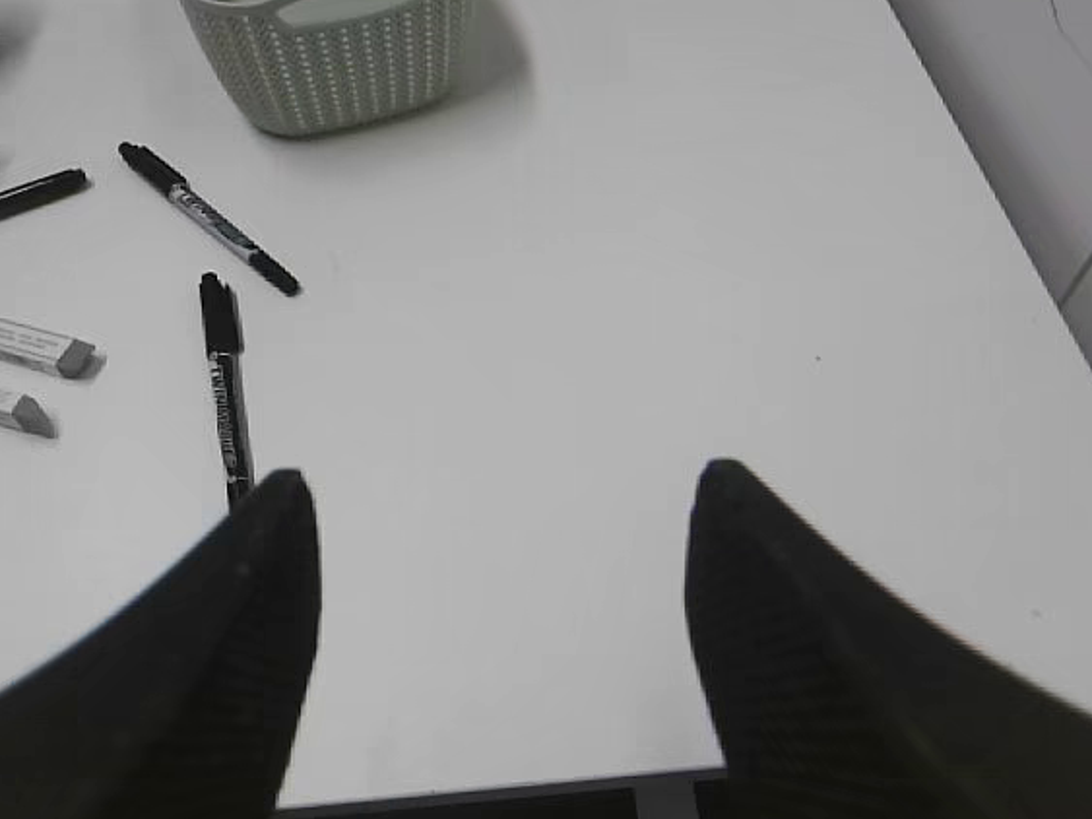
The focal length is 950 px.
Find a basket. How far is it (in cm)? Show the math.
Location: (328, 14)
Endpoints: (191, 22), (468, 22)
Size in the image = 468 − 191 = 277 px
Real size ≈ 13.5 cm
Distance = focal length × real size ÷ size in the image = 950 × 13.5 ÷ 277 = 46.3 cm
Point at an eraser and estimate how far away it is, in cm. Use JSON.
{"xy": [4, 340], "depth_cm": 42.2}
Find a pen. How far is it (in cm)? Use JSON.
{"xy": [165, 179], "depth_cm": 48.6}
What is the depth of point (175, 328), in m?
0.437
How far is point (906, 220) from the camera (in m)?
0.467
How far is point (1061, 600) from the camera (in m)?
0.352
